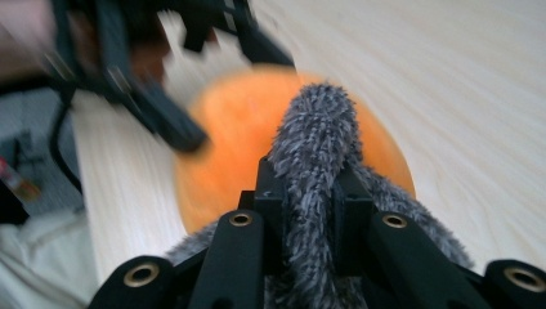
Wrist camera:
Which one is closer up, the grey cloth located at (318, 121) or the ball located at (232, 135)?
the grey cloth
Between the ball located at (232, 135) and the grey cloth located at (318, 121), how far is it in centimetres? Roughly is fine.
approx. 4 cm
What's the depth to the point at (35, 152) in centimetres? Roughly is fine.
approx. 119 cm
Measure the point at (250, 231) to the point at (480, 80), straight line. Report lengths in centimetres. Roughly is fine.
approx. 32 cm
What's the z-distance of the point at (218, 157) from the camera in centimetres? Roughly is fine.
approx. 11 cm
the point at (250, 231) vs the point at (102, 234), which is further away
the point at (102, 234)
Taking depth into account, what's the distance between the point at (370, 68) and the point at (102, 234) in centimetres? Roughly is fine.
approx. 29 cm
I need to know which is nearer the camera, the point at (370, 68) or the point at (56, 180).
the point at (370, 68)
